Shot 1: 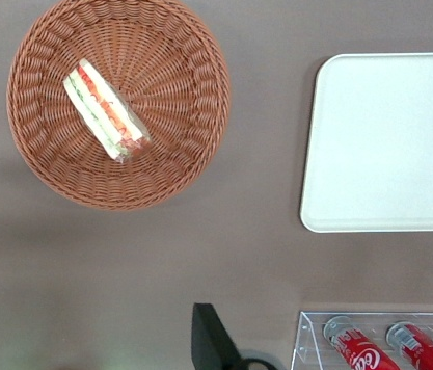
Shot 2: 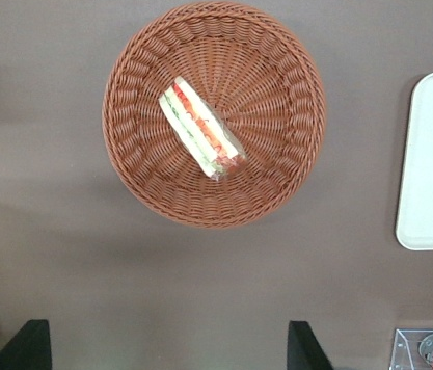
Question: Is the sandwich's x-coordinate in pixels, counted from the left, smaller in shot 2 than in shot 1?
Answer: no

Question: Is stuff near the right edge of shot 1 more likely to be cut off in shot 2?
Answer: yes

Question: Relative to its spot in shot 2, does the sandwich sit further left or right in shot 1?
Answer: left

